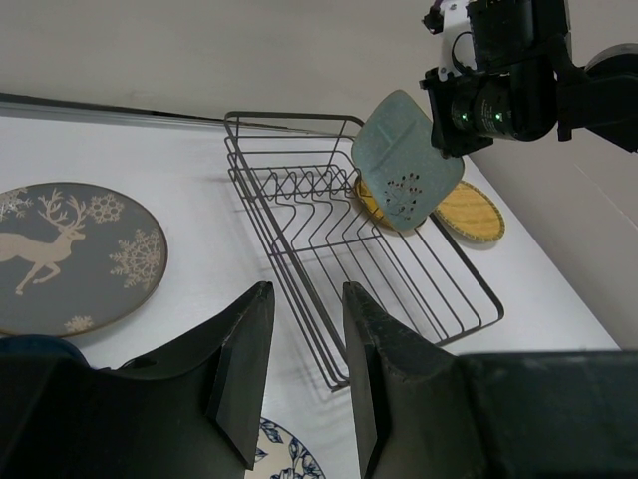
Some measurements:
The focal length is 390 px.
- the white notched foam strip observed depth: can't see any white notched foam strip
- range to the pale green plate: 52.1 cm
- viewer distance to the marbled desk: not in view
